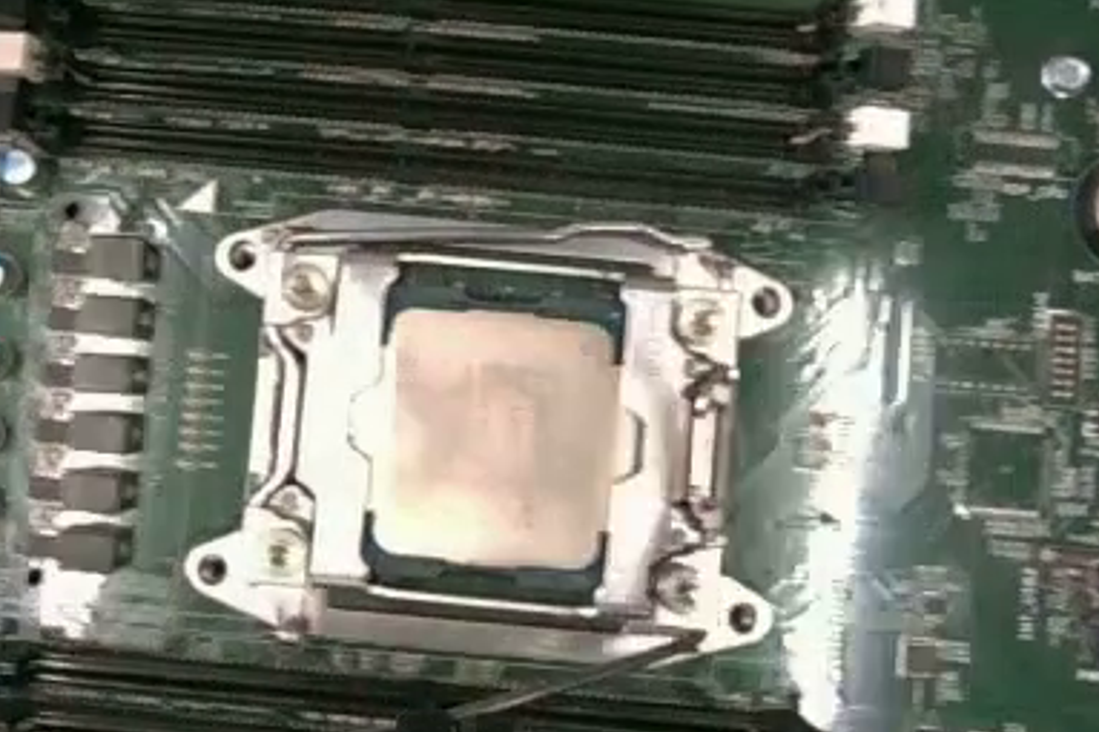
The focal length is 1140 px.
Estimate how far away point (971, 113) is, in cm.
20.6
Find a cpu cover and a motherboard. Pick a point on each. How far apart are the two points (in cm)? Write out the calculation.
Cpu cover: pixel (296, 400), depth ≈ 19.9 cm
Motherboard: pixel (974, 489), depth ≈ 20.2 cm
Gap in the image plane ≈ 12.1 cm
Depth gap = 20.2 - 19.9 = 0.3 cm
Distance = sqrt(gap in the image plane^2 + depth gap^2) = sqrt(12.1^2 + 0.3^2) = 12.1 cm
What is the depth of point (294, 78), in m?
0.205
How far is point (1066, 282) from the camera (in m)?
0.204
